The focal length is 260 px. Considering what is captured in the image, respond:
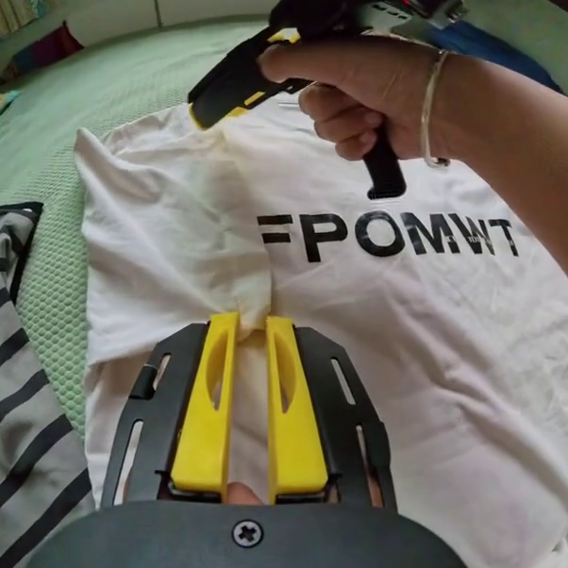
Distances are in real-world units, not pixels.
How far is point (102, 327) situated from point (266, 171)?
0.188 metres

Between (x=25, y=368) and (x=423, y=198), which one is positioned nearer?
(x=25, y=368)

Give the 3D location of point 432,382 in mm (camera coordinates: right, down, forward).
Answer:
(108, 64, 165)

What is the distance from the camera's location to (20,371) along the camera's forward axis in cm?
11.7

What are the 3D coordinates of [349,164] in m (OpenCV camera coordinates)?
(0.066, -0.119, 0.251)

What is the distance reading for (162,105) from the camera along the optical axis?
0.303 meters

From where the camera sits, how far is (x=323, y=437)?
69mm

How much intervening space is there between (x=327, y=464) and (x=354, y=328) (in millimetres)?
123

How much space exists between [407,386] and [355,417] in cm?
11.0

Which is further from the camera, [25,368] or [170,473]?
[25,368]

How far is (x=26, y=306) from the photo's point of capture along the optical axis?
0.506 ft

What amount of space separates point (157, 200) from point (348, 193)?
0.539 ft

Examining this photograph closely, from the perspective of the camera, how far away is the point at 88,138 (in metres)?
0.233

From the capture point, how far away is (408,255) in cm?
20.8

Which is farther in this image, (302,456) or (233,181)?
(233,181)

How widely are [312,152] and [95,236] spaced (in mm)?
211

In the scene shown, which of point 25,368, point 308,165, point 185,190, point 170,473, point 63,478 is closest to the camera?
point 170,473

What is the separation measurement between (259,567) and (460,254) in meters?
0.260

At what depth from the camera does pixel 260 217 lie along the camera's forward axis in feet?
0.686

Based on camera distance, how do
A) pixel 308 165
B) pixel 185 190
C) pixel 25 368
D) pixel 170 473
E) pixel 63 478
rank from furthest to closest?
1. pixel 308 165
2. pixel 185 190
3. pixel 25 368
4. pixel 63 478
5. pixel 170 473

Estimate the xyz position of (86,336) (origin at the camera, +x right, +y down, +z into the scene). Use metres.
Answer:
(-0.139, 0.032, 0.152)

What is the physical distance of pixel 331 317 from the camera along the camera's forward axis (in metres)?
0.179

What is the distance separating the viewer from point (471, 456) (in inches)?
5.52
